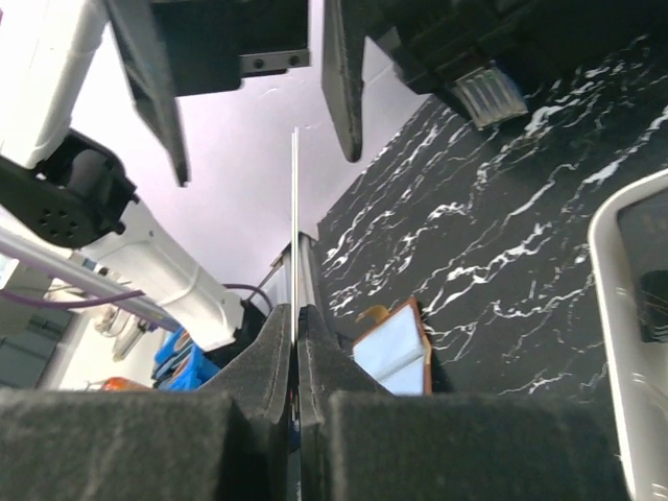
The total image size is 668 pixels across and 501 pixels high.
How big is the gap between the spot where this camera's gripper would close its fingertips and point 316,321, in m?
0.03

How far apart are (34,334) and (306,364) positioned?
9.542 feet

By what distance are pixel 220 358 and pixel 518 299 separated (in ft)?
1.12

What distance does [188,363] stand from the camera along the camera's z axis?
0.69m

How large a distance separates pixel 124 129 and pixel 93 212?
37.5 centimetres

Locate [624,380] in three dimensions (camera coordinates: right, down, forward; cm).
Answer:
(15.1, 6.8, 24.4)

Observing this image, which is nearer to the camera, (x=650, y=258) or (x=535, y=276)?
(x=650, y=258)

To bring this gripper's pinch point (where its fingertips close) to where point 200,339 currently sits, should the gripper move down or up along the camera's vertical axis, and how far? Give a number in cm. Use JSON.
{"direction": "down", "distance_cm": 8.6}

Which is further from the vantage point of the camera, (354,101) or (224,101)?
(224,101)

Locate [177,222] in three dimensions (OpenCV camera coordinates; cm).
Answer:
(-28.8, -5.1, 81.4)

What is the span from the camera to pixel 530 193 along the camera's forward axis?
18.27 inches

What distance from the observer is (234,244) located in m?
0.86

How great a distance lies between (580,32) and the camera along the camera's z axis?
45.3 cm

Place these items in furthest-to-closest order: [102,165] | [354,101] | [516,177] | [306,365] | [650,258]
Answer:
[516,177] > [102,165] > [650,258] > [354,101] > [306,365]

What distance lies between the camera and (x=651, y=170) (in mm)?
376

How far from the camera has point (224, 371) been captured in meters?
0.09

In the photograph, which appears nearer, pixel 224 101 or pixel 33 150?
pixel 33 150

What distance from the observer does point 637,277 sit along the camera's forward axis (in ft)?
0.88

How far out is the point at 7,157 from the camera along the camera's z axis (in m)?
0.35

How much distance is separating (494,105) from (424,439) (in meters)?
0.56

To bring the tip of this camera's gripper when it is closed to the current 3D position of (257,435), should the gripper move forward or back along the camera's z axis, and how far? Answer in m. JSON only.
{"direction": "back", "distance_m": 0.104}

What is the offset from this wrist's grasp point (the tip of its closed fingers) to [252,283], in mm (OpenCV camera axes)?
(-157, 47, 773)

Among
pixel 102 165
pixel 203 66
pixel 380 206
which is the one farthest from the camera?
pixel 380 206

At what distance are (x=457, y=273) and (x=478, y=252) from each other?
3.2 cm

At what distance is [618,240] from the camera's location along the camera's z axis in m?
0.29

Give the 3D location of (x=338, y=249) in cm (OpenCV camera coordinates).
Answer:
(0.6, -0.1, 72.8)

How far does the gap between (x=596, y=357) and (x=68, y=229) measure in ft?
1.44
